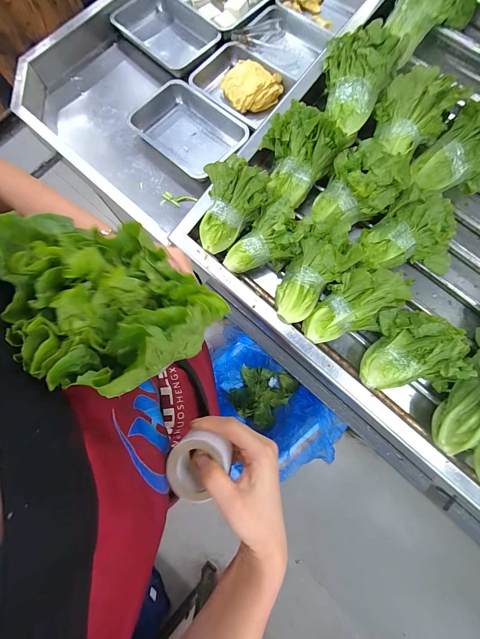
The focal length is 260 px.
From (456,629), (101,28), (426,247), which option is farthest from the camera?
(456,629)

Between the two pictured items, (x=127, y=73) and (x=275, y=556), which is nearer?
(x=275, y=556)

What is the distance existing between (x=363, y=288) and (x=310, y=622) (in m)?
1.51

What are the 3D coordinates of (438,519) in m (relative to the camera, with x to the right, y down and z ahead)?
(0.901, 0.907, 1.156)

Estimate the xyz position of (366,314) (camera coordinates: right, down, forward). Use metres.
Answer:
(0.242, -0.009, 0.489)

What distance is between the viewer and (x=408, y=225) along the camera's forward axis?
0.48m

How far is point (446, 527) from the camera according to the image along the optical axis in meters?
1.16

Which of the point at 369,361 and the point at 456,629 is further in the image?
the point at 456,629

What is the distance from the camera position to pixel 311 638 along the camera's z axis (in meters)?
1.08

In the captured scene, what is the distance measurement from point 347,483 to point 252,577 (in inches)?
53.30

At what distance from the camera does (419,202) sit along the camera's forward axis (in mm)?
489

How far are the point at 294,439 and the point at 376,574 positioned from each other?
0.84 m

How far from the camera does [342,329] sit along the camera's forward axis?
49.6cm

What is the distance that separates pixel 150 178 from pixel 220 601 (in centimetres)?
88.3

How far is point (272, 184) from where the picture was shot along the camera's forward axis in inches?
21.07

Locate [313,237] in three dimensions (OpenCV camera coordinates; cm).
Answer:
(13.9, -15.6, 48.6)

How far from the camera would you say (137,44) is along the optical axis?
80.2 centimetres

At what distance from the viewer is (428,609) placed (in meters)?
1.13

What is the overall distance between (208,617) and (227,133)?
0.97 m

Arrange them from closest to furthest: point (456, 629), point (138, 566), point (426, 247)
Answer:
point (138, 566)
point (426, 247)
point (456, 629)

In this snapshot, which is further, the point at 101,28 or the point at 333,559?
the point at 333,559

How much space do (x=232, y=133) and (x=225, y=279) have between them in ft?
1.65

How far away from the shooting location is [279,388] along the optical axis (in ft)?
3.96
